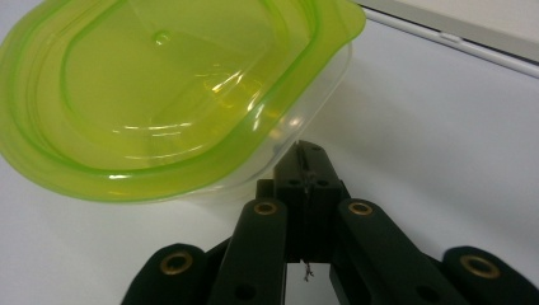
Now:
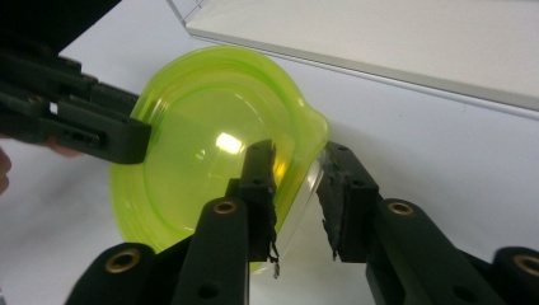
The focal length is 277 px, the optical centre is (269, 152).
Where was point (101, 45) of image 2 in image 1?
out of view
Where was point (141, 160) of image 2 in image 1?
moved
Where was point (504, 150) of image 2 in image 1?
[356, 52]
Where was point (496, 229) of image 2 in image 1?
[329, 118]
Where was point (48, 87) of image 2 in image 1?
moved
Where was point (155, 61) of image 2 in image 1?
out of view
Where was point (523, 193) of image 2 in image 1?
[360, 89]
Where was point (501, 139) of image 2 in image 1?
[357, 42]
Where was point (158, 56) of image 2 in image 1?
out of view
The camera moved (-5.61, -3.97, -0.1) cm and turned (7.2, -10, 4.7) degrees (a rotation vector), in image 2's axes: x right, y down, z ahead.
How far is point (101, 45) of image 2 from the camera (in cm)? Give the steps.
Same point in image 1: out of view, so can't triangulate
Depth by eye ≈ 36.9 cm
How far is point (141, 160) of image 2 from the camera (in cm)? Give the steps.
Same point in image 1: it moved, so can't triangulate
Depth by eye ≈ 12.8 cm
